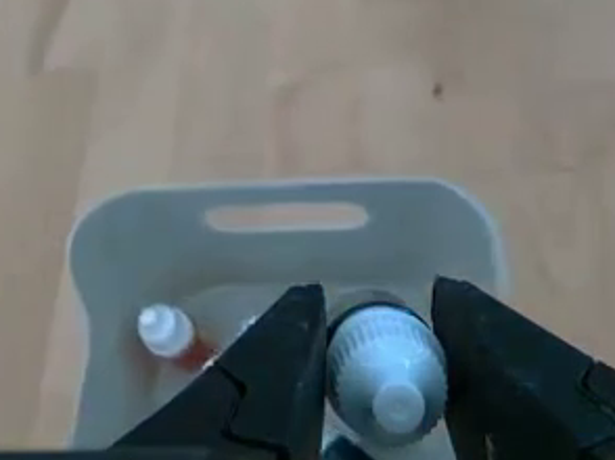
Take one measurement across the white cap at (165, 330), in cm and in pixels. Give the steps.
True size: about 1.9 cm
Edge pixels: (139, 330), (193, 330)
Size in pixels = 193 - 139 = 54 px
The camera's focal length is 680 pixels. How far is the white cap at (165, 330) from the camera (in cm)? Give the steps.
Distance = focal length * true size / size in pixels = 680 * 1.9 / 54 = 23.9 cm
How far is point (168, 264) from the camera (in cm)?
25.2
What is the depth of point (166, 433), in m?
0.06
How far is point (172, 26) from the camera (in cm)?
35.6
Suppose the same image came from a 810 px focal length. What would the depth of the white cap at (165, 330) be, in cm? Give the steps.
Distance = focal length * true size / size in pixels = 810 * 1.9 / 54 = 28.5 cm
